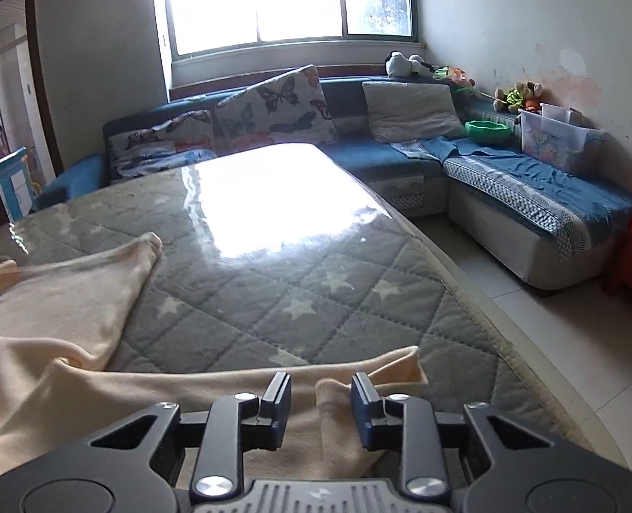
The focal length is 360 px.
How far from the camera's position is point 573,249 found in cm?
104.7

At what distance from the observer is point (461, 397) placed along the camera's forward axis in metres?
0.17

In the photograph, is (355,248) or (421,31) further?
(421,31)

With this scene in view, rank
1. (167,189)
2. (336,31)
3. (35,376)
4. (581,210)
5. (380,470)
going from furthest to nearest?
1. (336,31)
2. (581,210)
3. (167,189)
4. (35,376)
5. (380,470)

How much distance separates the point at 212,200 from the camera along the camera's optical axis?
44.2 centimetres

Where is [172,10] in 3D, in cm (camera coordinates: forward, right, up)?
(217.2, -110.6, 196.0)

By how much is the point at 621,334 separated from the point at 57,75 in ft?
10.35

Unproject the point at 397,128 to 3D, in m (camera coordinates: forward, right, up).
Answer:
(1.993, 0.473, 0.762)

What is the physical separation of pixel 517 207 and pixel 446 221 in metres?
0.56

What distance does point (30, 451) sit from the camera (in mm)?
130

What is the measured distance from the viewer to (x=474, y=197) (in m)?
1.48

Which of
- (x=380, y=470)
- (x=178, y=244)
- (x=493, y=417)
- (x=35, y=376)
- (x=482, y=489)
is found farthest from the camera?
(x=178, y=244)

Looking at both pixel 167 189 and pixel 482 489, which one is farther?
pixel 167 189

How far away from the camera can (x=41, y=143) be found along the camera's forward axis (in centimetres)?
337.0

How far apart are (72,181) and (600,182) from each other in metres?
2.44

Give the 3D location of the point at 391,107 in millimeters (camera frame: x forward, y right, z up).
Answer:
(2034, 450, 913)

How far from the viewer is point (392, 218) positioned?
35.3 cm

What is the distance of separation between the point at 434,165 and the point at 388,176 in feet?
0.81

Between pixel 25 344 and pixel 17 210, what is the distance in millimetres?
3468

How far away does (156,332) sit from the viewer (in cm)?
23.2

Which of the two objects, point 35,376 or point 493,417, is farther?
point 35,376

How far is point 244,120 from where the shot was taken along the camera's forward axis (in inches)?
73.64

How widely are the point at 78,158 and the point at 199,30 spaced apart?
137.0cm
